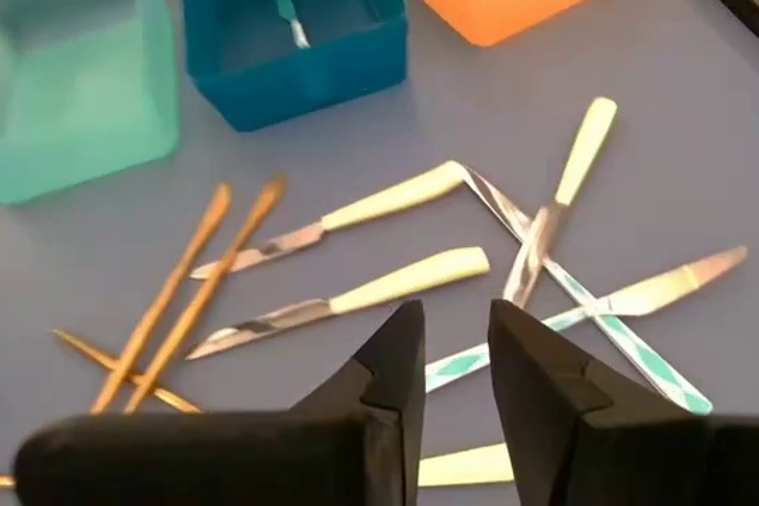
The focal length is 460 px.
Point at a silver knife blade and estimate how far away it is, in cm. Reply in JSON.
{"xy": [301, 314], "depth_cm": 31.4}
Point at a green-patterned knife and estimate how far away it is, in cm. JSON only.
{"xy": [662, 288], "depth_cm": 28.7}
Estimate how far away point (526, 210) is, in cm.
33.4
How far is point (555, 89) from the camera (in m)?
0.392
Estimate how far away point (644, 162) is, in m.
0.343
